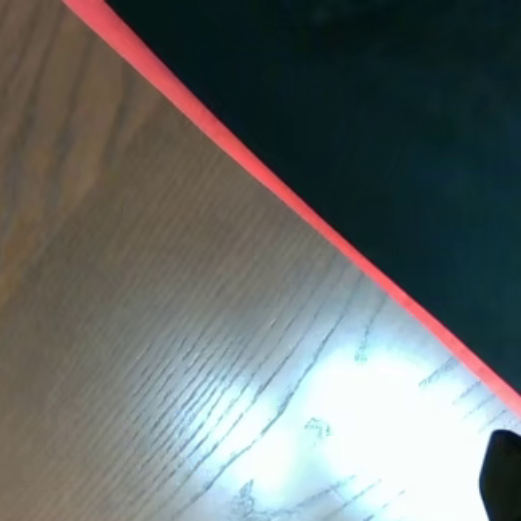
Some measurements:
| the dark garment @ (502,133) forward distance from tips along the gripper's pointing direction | 19.9 cm |
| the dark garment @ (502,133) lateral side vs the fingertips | right |
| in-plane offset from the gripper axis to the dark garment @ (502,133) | 14.1 cm right / 3.3 cm up |
